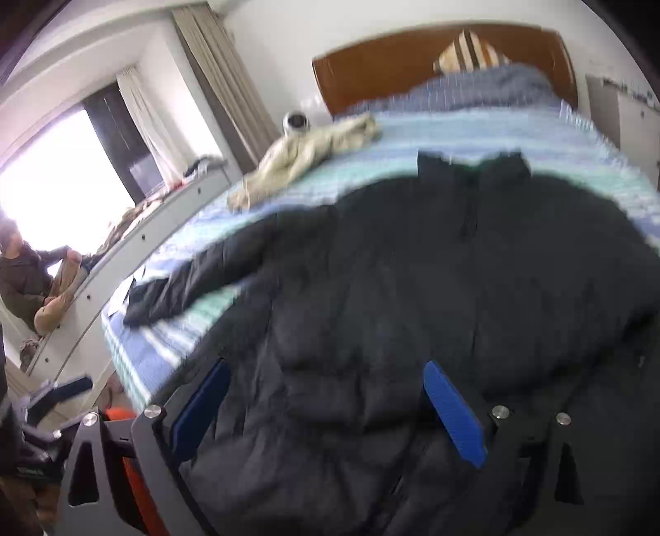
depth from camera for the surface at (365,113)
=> Roughly 138.5 cm from the viewpoint.
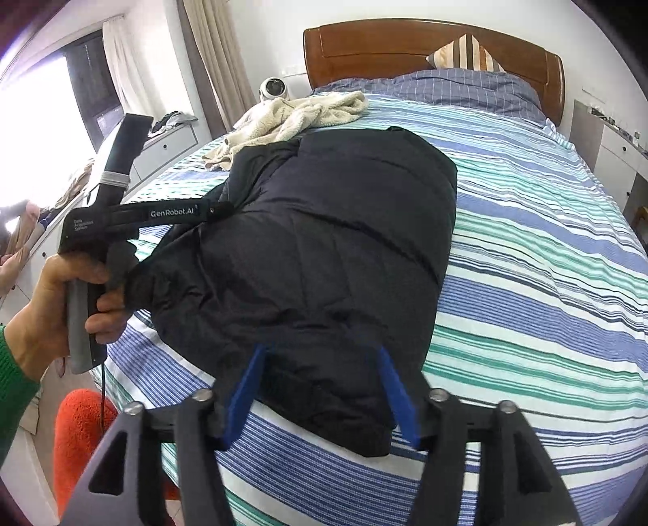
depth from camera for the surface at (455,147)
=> Roughly 50.8 cm from the viewpoint.
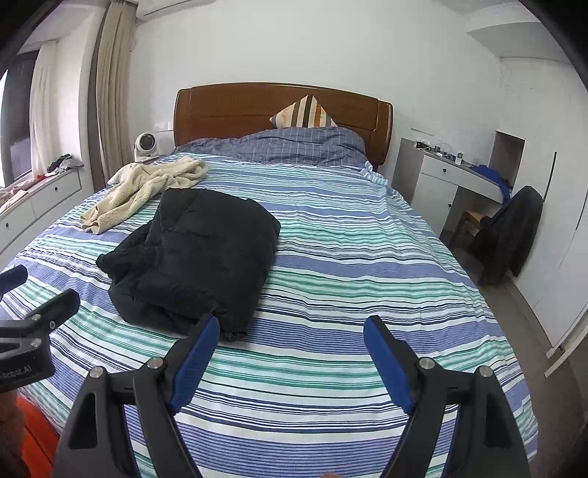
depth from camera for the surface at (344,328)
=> Roughly 37.2 cm from the viewpoint.
